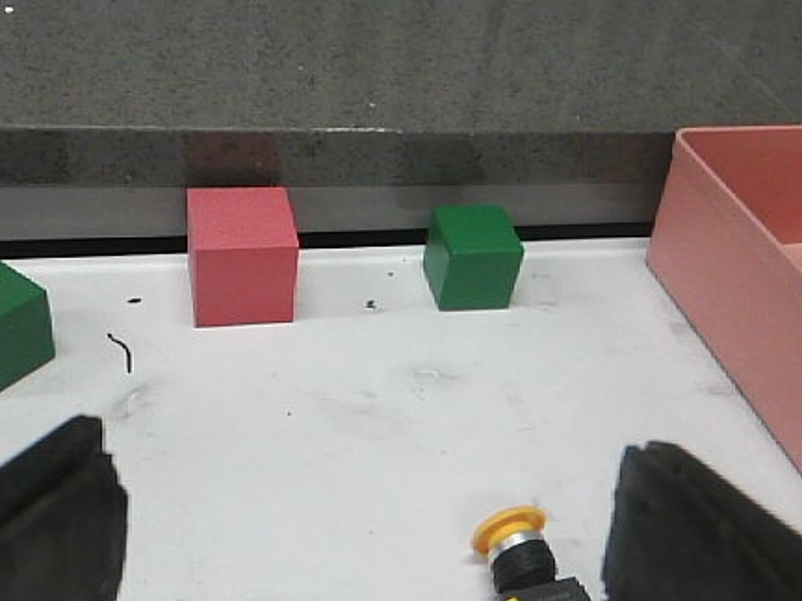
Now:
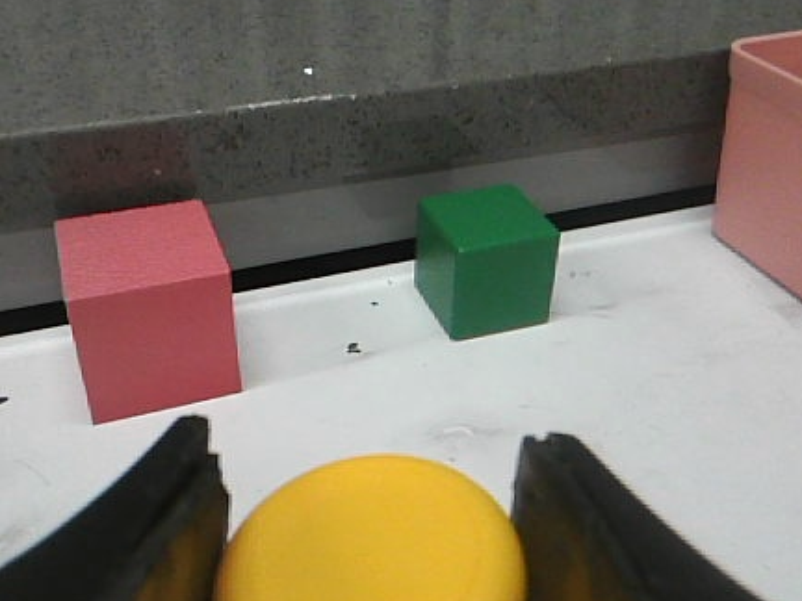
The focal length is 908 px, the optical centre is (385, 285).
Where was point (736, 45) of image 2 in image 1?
[679, 132]
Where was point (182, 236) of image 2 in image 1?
[271, 215]
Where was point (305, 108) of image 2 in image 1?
[365, 135]
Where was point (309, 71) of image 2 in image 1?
[372, 104]
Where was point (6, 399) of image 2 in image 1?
[140, 300]
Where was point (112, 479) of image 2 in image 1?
[205, 364]
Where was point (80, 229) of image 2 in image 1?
[204, 197]
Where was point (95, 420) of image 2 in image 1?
[197, 325]
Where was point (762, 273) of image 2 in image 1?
[669, 297]
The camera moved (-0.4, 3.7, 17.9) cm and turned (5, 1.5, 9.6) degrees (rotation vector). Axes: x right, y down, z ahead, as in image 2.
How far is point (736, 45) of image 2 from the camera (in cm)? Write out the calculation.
In image 1: (679, 132)
Lens distortion: small
Corrected for the turn = (679, 132) rotated by (-5, -1.5, -9.6) degrees = (627, 169)
Disparity in y = 169 - 45 = 124 px
Pixels from centre = 169 - 285 = -116 px
Depth = (focal length × move down - pixels from centre × move ahead) / disparity = (908 × 3.7 - (-116) × 17.9) / 124 = (3359.6 - (-2076.4)) / 124 = 5436 / 124 = 43.8 cm
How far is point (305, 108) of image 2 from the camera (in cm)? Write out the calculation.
In image 1: (365, 135)
Lens distortion: small
Corrected for the turn = (365, 135) rotated by (-5, -1.5, -9.6) degrees = (324, 222)
Disparity in y = 222 - 108 = 114 px
Pixels from centre = 222 - 285 = -63 px
Depth = (focal length × move down - pixels from centre × move ahead) / disparity = (908 × 3.7 - (-63) × 17.9) / 114 = (3359.6 - (-1127.7)) / 114 = 4487.3 / 114 = 39.4 cm
